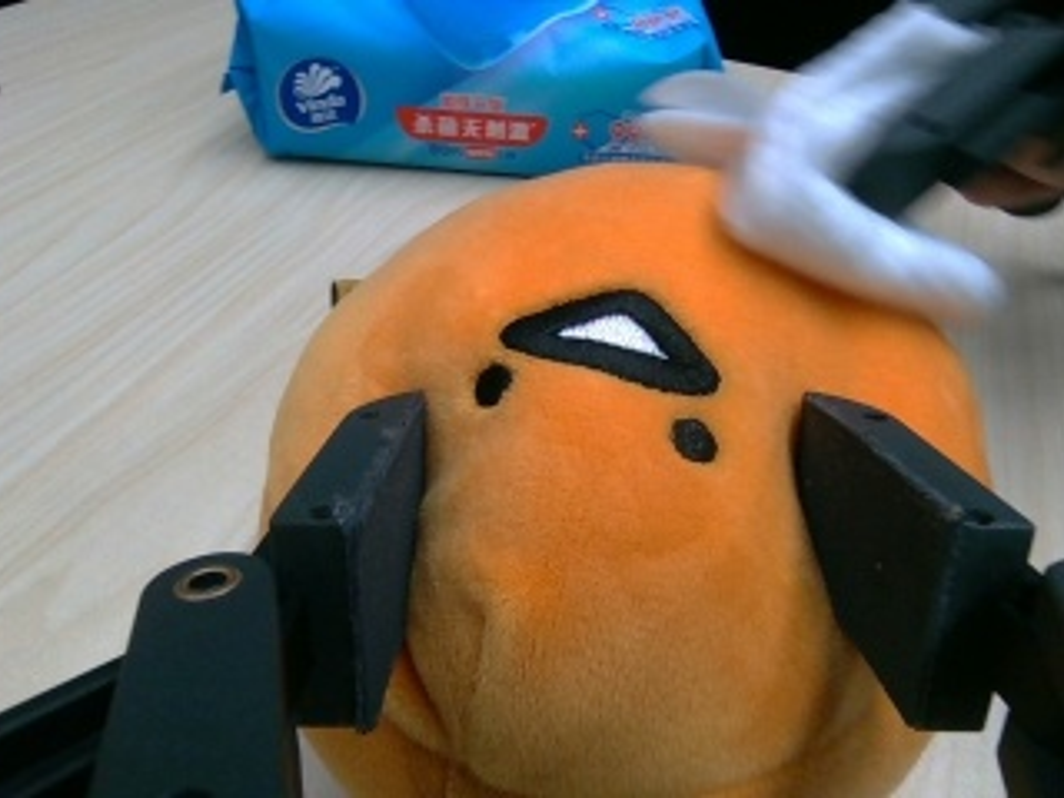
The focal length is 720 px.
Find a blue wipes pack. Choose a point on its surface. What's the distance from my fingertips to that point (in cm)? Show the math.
Where the fingertips would meet: at (610, 447), depth ≈ 11.4 cm
Blue wipes pack: at (437, 84), depth ≈ 28.4 cm
Forward = object depth − fingertip depth = 28.4 − 11.4 = 17.0 cm
Right of the fingertips ≈ -5.4 cm
Down from the fingertips ≈ -13.2 cm
Straight-line distance = √(forward² + right² + down²) = √(17.0² + (-5.4)² + (-13.2)²) = 22.2 cm
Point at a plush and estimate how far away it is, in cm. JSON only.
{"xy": [630, 663], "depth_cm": 7.7}
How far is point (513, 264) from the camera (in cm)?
9.6
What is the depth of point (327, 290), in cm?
25.1
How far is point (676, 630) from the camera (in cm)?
7.9
